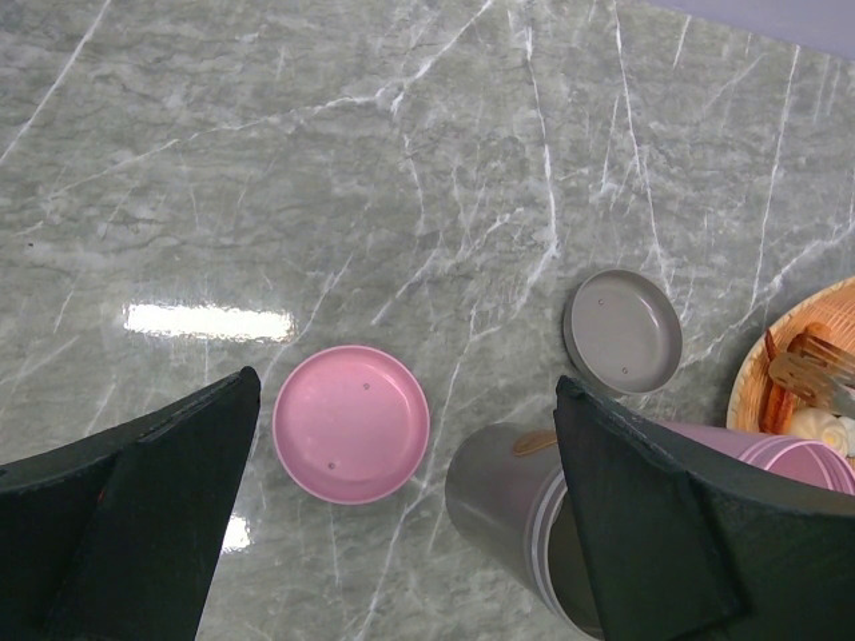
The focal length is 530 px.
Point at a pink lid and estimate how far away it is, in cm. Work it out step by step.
Location: (352, 417)
Edges: (351, 346), (351, 504)
Apparent size = 504 − 346 = 158 px
Real size ≈ 11.2 cm
Depth = focal length × real size / apparent size = 530 × 11.2 / 158 = 37.6 cm
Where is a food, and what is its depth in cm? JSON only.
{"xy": [811, 423], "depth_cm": 48.5}
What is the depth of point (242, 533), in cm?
37.3
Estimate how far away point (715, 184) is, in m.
0.524
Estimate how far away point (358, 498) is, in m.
0.363
